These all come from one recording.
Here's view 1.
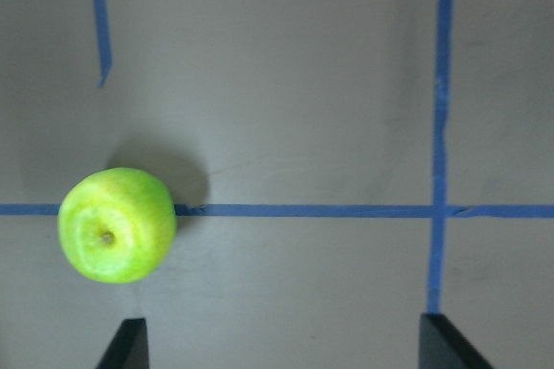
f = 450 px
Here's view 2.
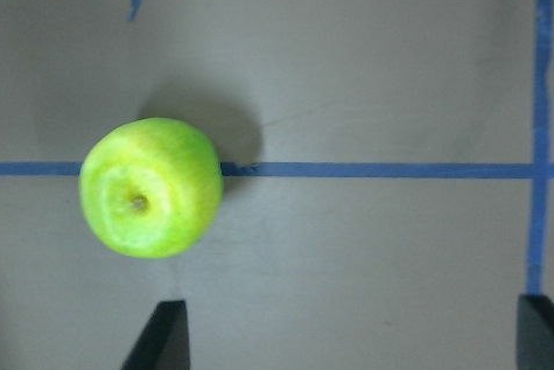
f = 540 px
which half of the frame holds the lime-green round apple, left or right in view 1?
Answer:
left
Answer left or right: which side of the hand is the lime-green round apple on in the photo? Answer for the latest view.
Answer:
left
